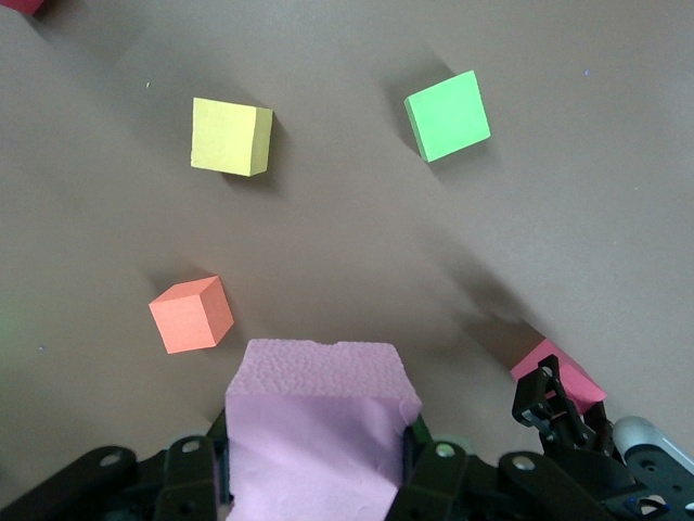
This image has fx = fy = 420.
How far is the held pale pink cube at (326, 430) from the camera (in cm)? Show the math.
Physical span ≈ 5.3 cm
Endpoints: (227, 430), (403, 430)
Apparent span = 403 - 227 = 176 px
Depth = focal length × physical span / apparent span = 420 × 5.3 / 176 = 12.6 cm
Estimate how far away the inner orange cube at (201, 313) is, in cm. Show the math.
Physical span ≈ 7.9 cm
Endpoints: (157, 327), (228, 305)
Apparent span = √((228 - 157)² + (327 - 305)²) = 74 px
Depth = focal length × physical span / apparent span = 420 × 7.9 / 74 = 44.8 cm
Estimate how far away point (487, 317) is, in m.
0.485
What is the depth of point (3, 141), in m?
0.473
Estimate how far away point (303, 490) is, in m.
0.124
